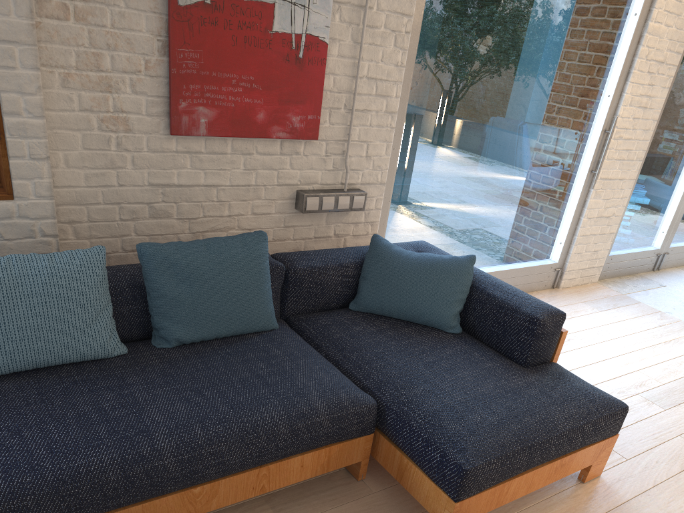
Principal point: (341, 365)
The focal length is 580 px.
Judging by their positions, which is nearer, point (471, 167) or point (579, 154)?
point (471, 167)

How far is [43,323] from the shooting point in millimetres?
1980

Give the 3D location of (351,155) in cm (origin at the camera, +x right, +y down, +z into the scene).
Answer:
(5, -111, 308)

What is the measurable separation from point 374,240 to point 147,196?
109 cm

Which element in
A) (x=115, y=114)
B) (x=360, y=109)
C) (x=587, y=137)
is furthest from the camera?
(x=587, y=137)

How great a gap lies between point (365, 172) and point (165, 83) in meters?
1.16

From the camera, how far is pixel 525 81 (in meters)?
3.65

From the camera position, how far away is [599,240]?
4804 millimetres

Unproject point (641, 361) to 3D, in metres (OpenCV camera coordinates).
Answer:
(1.96, -0.03, 3.80)

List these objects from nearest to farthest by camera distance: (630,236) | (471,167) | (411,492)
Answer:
(411,492) < (471,167) < (630,236)

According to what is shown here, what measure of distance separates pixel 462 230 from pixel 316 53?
5.53ft

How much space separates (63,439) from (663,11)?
451cm

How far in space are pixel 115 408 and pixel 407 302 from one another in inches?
56.0

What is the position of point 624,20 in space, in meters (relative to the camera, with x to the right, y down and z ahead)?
(1.88, -2.29, 3.88)

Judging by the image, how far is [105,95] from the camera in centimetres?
232

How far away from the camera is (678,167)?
513cm

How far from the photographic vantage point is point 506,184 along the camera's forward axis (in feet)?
13.1

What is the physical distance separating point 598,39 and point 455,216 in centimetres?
149

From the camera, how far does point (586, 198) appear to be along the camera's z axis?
4.48m

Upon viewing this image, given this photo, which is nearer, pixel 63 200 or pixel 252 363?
pixel 252 363

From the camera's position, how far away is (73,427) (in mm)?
1798

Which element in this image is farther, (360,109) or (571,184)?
(571,184)

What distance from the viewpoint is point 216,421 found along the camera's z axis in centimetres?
193
